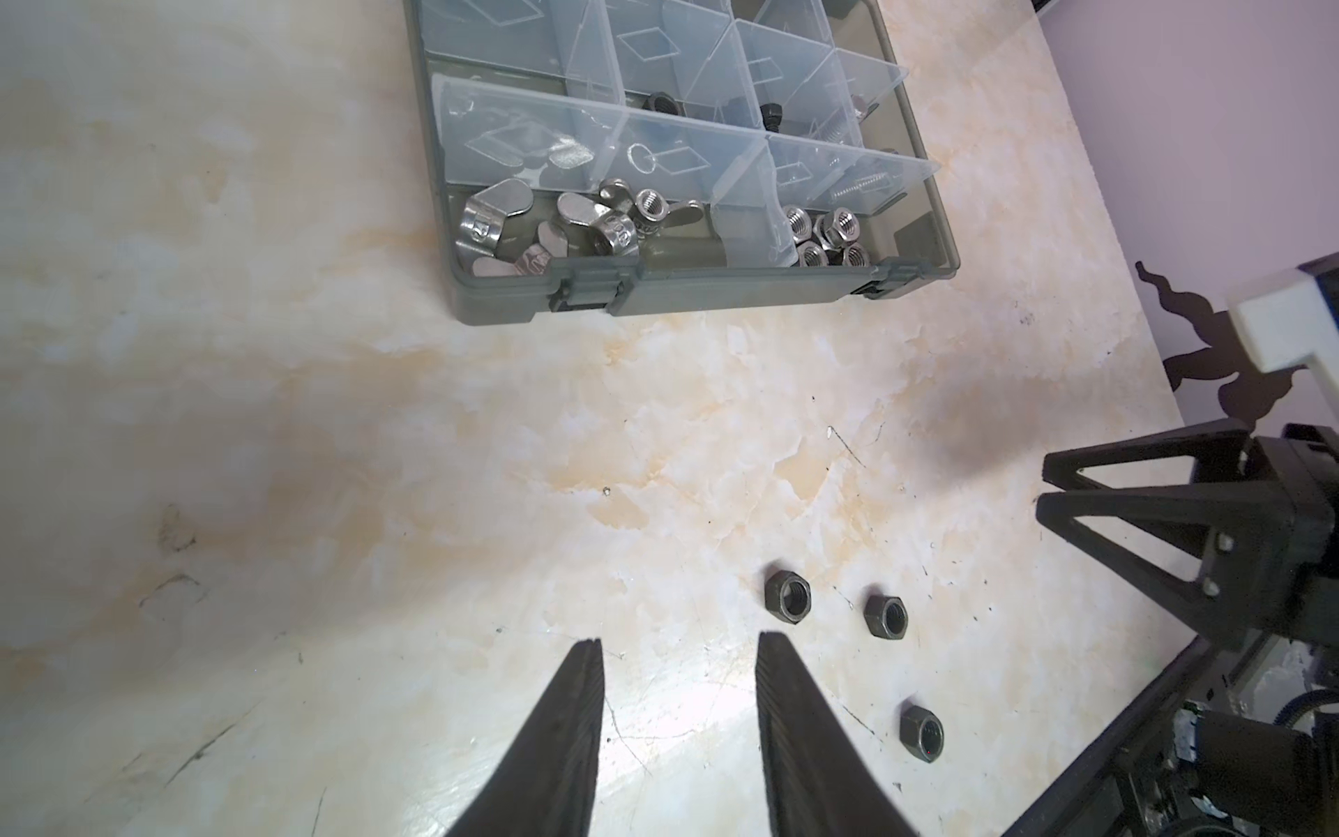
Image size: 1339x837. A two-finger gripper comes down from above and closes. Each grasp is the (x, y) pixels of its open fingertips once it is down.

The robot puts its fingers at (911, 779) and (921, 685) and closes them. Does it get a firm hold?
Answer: Yes

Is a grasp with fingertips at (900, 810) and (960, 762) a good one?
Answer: No

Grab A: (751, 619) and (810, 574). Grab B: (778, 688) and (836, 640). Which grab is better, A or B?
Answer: A

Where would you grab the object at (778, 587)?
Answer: [[778, 647], [785, 547]]

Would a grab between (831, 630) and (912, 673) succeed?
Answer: No

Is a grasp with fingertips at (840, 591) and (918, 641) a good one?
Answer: Yes

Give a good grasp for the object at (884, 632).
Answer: [[879, 660], [881, 573]]

